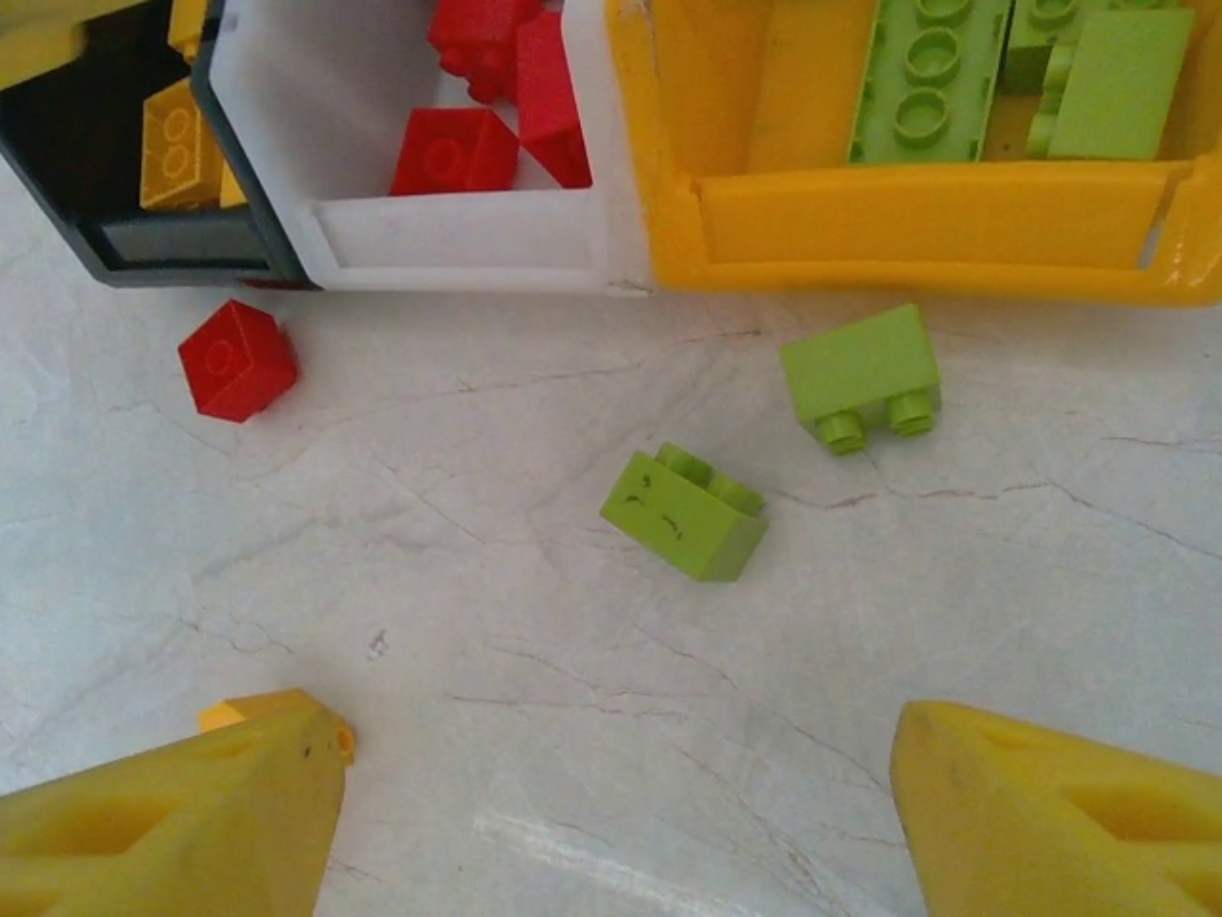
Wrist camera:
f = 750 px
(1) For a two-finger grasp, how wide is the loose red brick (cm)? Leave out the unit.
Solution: 4.1
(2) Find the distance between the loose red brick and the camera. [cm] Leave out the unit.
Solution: 26.8
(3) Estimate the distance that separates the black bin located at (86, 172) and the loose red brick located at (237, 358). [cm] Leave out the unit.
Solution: 9.5
